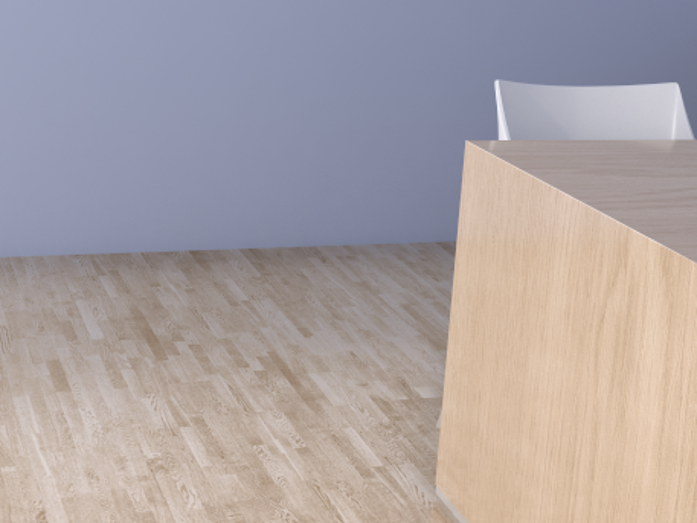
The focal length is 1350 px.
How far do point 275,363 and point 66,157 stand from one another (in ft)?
3.53

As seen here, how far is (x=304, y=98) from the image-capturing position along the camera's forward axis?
417 centimetres

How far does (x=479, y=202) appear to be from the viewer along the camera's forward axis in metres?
2.45

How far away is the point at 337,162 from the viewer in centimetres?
427

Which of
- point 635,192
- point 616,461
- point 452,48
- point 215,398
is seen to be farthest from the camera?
point 452,48

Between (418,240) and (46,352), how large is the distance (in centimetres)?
151

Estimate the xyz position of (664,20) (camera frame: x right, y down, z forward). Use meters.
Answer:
(1.07, -0.81, 4.50)

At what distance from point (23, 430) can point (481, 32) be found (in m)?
2.10

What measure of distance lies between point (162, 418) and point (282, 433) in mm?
268

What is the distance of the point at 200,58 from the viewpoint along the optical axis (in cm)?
403

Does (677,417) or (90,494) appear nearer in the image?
(677,417)

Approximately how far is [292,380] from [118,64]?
1.24 meters

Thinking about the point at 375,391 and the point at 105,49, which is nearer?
the point at 375,391

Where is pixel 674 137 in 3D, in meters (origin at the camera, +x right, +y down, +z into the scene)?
(0.70, -0.27, 2.88)

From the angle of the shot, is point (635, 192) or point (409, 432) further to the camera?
point (409, 432)

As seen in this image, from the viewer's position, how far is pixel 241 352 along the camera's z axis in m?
3.38

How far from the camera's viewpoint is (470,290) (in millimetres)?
2499

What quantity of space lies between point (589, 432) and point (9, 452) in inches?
49.6

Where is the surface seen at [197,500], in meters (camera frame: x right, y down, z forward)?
(-0.29, 0.46, 2.62)

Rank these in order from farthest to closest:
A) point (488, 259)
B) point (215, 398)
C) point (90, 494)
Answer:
point (215, 398) > point (90, 494) > point (488, 259)

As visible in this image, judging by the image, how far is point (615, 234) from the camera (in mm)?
1995

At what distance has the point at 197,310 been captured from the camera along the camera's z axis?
12.0 feet

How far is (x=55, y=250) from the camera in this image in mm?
4065
